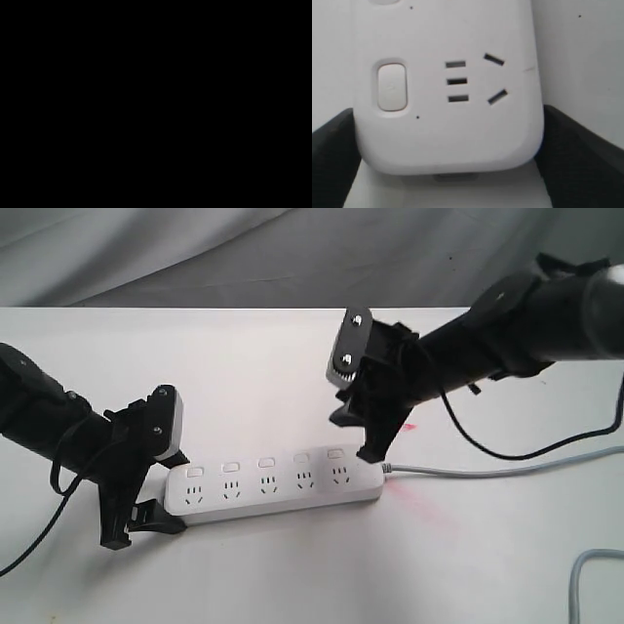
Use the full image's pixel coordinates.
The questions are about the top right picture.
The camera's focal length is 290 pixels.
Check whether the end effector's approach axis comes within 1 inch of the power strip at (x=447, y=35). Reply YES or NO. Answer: NO
